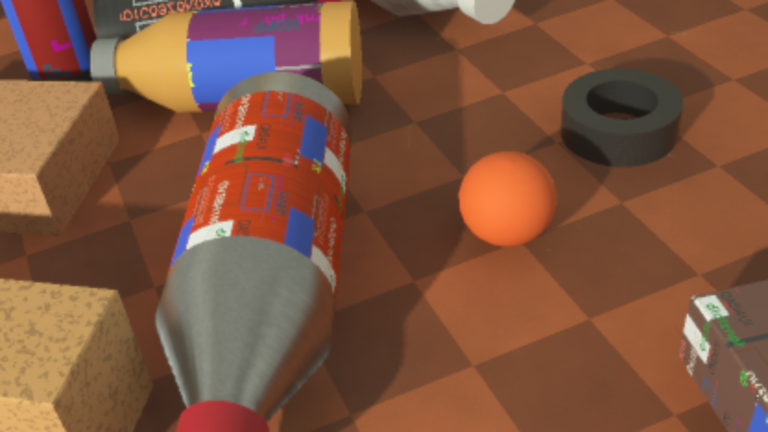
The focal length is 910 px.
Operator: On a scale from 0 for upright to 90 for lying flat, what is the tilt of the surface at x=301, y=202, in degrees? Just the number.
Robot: 50
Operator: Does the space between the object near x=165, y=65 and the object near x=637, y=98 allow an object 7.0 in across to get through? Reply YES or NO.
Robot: NO
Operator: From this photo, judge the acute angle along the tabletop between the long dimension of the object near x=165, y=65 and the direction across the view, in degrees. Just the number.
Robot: 3
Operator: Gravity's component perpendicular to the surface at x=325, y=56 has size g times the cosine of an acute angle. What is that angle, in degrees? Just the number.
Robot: 61
